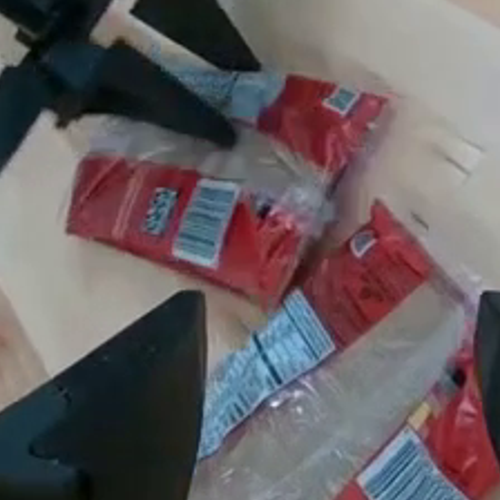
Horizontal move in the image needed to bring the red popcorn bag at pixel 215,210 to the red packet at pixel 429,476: right.
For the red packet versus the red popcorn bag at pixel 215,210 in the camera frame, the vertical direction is down.
